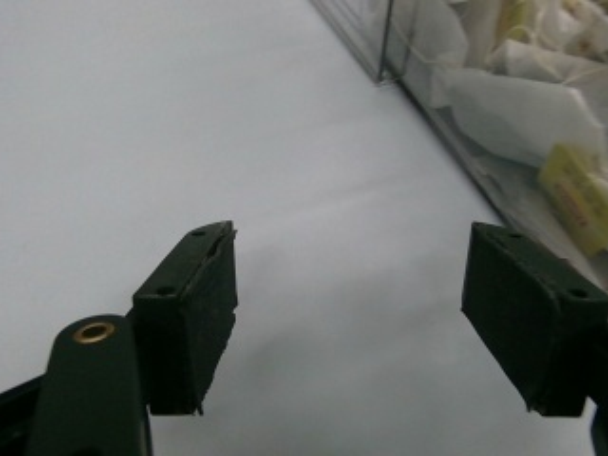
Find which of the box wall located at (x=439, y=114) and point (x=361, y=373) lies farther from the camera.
box wall located at (x=439, y=114)

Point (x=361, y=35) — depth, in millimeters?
195

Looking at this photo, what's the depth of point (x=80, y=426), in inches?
1.9

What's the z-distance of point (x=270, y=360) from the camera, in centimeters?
12.0

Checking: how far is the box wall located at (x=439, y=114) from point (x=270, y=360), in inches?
4.4

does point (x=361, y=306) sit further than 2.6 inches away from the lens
Yes.

